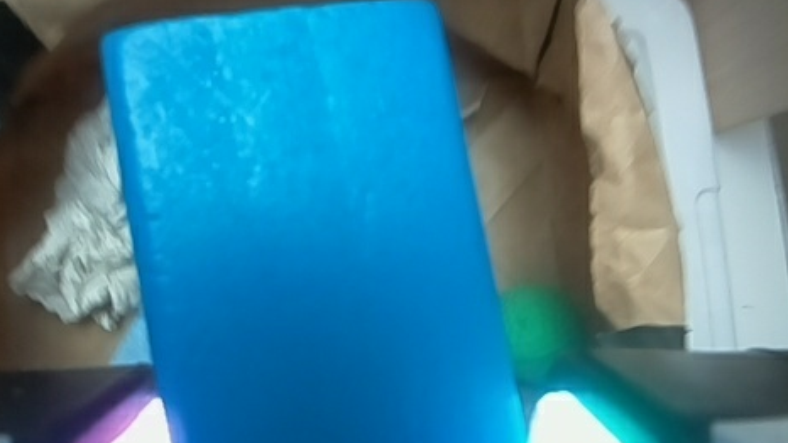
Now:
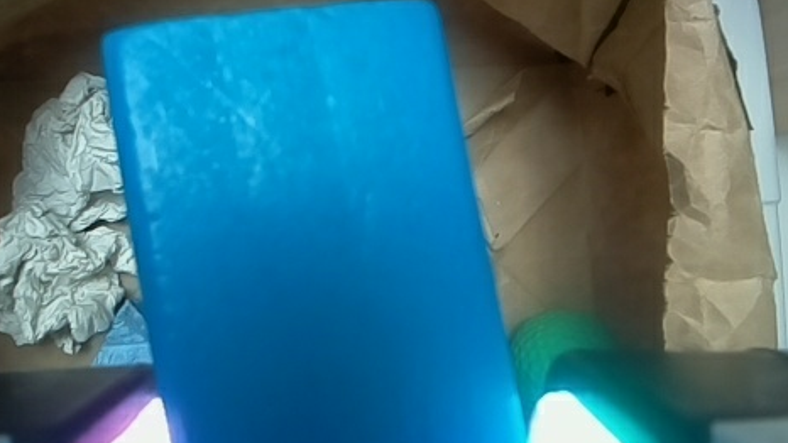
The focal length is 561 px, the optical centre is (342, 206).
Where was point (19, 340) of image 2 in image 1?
[66, 318]
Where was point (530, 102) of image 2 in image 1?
[496, 109]
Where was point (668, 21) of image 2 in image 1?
[578, 35]
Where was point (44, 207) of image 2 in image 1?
[85, 203]
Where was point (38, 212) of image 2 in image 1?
[80, 206]
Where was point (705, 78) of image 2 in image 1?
[609, 76]
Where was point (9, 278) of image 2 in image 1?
[58, 264]
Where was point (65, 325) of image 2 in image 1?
[106, 302]
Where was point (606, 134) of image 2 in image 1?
[561, 135]
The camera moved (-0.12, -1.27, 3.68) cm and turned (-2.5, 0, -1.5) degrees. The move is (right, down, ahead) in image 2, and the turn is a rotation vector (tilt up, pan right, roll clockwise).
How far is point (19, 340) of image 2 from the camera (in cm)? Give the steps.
Same point in image 1: (66, 318)
Lens distortion: too large to triangulate
Estimated depth ≈ 18.2 cm
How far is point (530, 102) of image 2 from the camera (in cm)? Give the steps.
Same point in image 1: (496, 109)
Lens distortion: small
Without the rotation = (496, 109) rotated by (2.5, 0, 1.5) degrees = (500, 88)
Shift in x = 500 - 530 = -30 px
Pixels from centre = 500 - 342 = 158 px
Depth = (focal length × move right - pixels from centre × move ahead) / shift = (561 × (-0.12) - 158 × 3.68) / (-30) = (-67.32 - 581.44) / (-30) = -648.76 / (-30) = 21.6 cm
